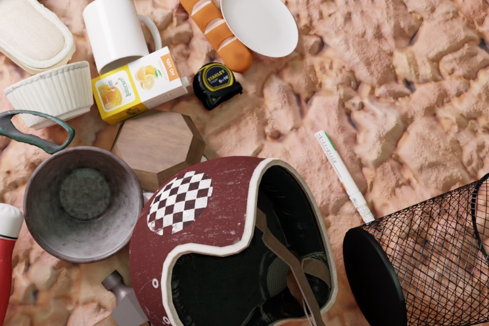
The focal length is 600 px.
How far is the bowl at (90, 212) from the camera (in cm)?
75.8
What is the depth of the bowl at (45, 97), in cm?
78.5
